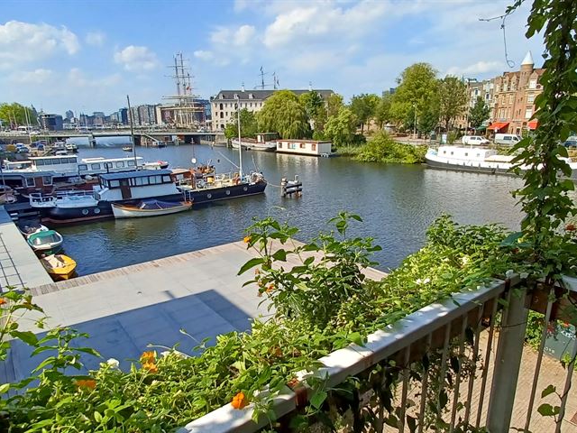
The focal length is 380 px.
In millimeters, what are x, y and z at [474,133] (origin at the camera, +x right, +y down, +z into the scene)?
(20341, -9020, 41002)

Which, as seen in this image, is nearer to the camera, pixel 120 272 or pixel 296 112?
pixel 120 272

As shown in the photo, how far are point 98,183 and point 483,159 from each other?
976 inches

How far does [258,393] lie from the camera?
90cm

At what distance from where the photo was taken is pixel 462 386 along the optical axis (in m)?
4.25

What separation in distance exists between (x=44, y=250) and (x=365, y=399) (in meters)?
13.5

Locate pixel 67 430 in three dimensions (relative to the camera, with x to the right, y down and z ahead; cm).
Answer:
(-43, 42, 75)

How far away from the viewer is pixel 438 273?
1693 millimetres

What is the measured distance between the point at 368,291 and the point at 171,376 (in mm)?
762

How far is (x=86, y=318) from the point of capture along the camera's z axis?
639 centimetres

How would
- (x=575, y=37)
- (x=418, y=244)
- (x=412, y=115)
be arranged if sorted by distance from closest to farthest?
(x=575, y=37)
(x=418, y=244)
(x=412, y=115)

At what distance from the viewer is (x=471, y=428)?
1.55 m

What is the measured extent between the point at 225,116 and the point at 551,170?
6997cm

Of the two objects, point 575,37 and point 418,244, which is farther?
point 418,244

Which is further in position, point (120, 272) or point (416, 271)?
point (120, 272)

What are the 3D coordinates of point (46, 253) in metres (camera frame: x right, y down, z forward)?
(-7.61, 1.17, 12.05)

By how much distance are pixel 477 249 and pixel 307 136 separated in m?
44.0

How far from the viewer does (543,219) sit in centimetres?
161

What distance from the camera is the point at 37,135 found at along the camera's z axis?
55181 mm

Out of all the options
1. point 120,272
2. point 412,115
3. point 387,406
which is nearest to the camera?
point 387,406

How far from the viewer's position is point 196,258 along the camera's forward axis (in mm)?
9258

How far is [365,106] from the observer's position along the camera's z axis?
46000 millimetres

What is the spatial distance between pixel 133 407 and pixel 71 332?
519mm
